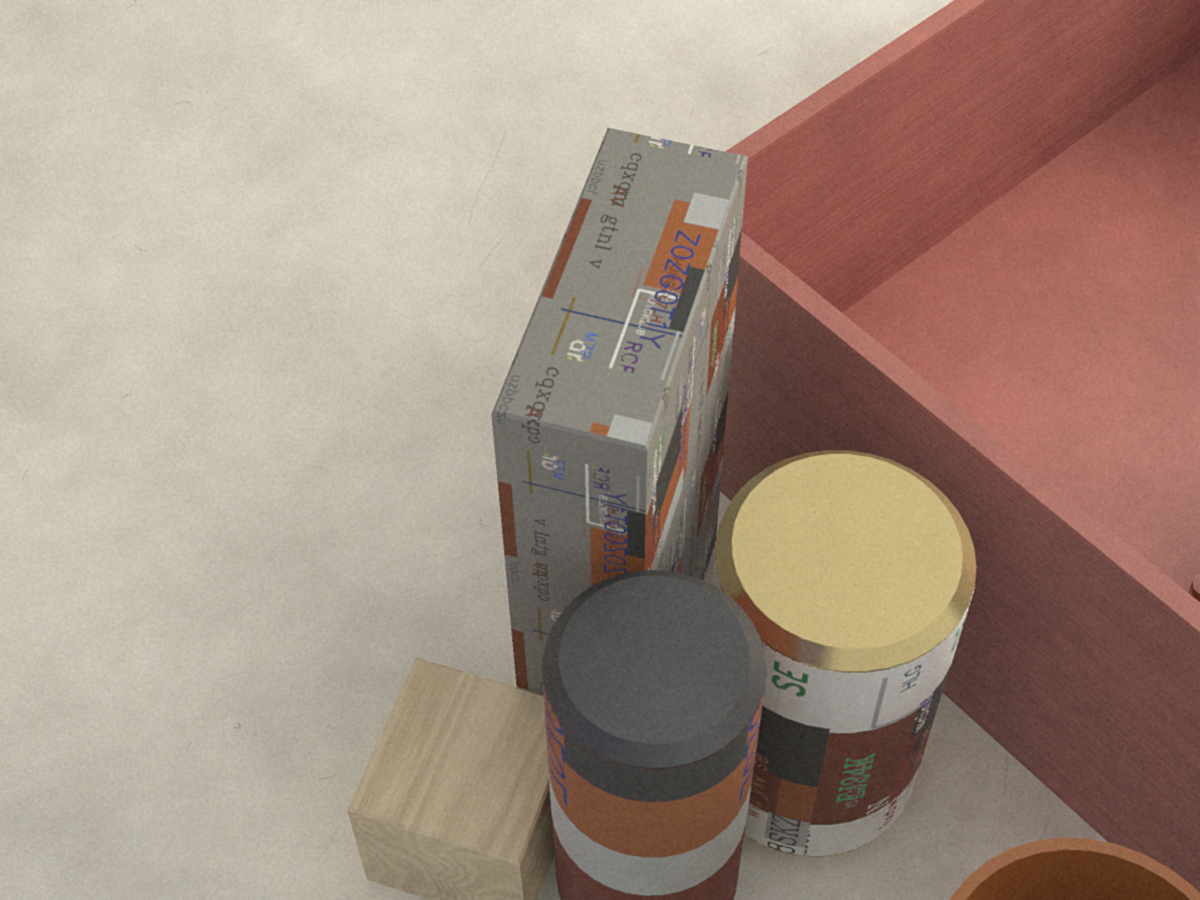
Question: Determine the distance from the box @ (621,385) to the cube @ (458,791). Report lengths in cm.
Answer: 14.4 cm

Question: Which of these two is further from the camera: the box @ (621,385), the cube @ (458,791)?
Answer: The cube

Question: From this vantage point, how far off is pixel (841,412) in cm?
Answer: 53.0 cm

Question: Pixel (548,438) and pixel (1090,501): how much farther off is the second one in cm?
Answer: 19.6 cm

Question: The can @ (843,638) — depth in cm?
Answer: 45.0 cm

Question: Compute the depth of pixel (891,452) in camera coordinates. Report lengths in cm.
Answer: 52.0 cm

